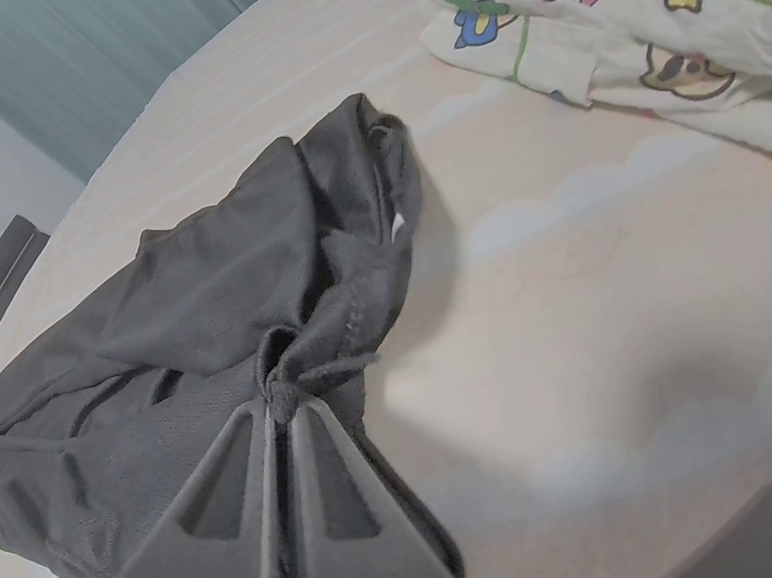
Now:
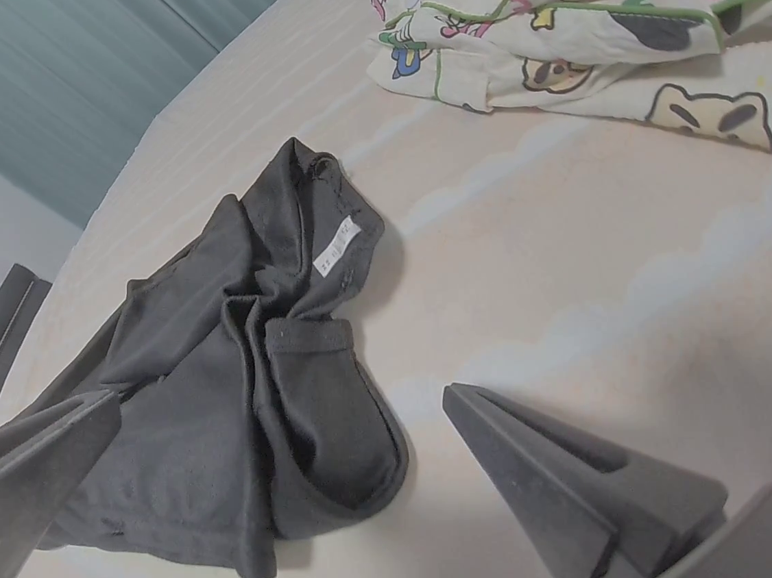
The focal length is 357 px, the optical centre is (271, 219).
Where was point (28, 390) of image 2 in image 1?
[9, 352]
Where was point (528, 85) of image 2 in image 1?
[647, 80]
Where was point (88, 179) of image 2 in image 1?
[98, 134]
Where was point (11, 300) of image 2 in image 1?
[10, 251]
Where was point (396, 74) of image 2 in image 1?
[460, 43]
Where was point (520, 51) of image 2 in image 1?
[644, 34]
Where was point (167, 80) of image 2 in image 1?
[187, 38]
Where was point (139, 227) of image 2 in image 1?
[138, 191]
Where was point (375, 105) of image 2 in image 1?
[429, 78]
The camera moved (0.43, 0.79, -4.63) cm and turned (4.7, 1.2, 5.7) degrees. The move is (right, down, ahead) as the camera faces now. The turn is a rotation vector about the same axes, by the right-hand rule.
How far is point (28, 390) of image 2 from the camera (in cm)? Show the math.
In image 1: (9, 352)
Lens distortion: too large to triangulate
Depth: about 45.7 cm
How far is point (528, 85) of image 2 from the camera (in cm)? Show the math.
In image 1: (647, 80)
Lens distortion: too large to triangulate
Depth: about 12.8 cm
